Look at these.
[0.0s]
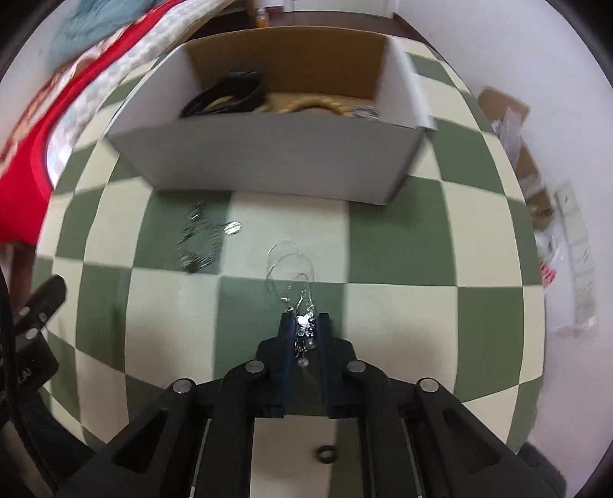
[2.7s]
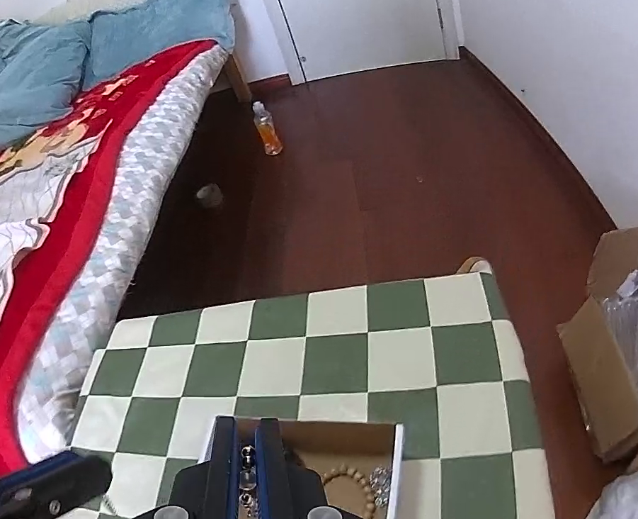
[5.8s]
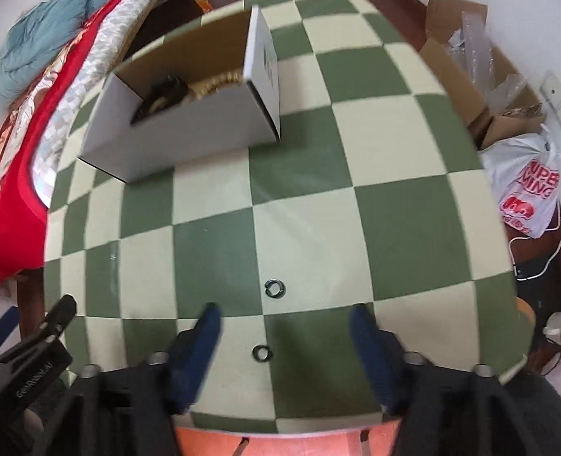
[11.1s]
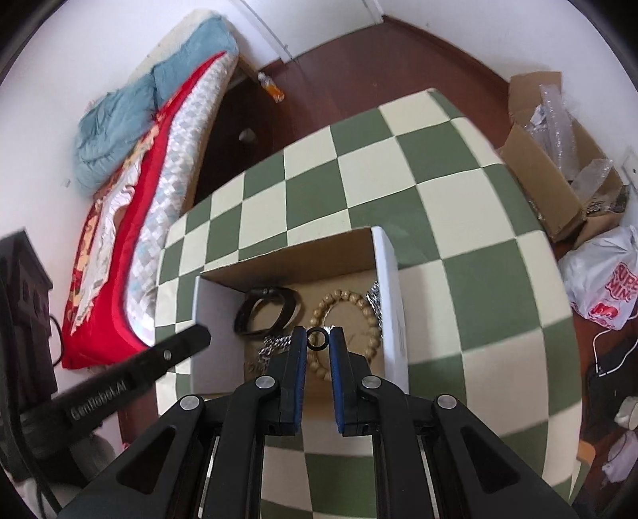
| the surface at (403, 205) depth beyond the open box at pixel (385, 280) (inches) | 3.4 |
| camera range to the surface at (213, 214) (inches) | 14.7 |
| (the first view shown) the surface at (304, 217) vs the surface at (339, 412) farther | surface at (304, 217) |
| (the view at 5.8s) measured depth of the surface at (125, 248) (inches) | 8.7 |
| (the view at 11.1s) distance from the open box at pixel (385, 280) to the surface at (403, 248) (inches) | 3.4 |
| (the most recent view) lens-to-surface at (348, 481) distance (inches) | 6.5 |
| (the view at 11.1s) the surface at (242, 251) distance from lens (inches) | 12.3 |
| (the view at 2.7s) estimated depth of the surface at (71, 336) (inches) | 24.2 |
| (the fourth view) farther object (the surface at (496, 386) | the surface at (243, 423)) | surface at (496, 386) |
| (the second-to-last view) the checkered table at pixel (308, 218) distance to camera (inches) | 7.1 |
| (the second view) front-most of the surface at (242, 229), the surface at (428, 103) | surface at (242, 229) |
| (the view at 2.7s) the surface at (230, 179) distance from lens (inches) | 67.4 |
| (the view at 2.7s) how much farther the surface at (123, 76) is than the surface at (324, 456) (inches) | 48.4 |
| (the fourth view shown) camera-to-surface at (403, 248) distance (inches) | 8.4 |
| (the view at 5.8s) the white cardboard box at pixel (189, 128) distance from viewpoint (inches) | 6.8 |
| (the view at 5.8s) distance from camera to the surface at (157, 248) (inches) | 8.2 |
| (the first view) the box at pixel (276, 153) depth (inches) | 4.5 |
